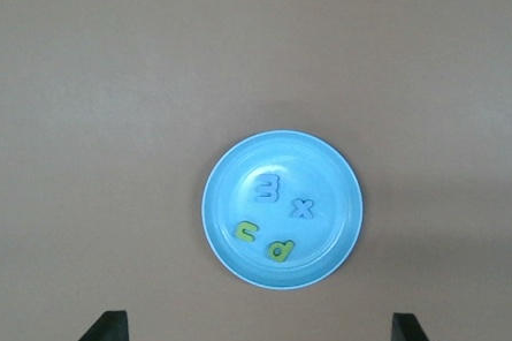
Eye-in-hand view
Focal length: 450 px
The width across the blue plate works out to 200 millimetres.
From the lens, the blue plate is about 576 millimetres away.
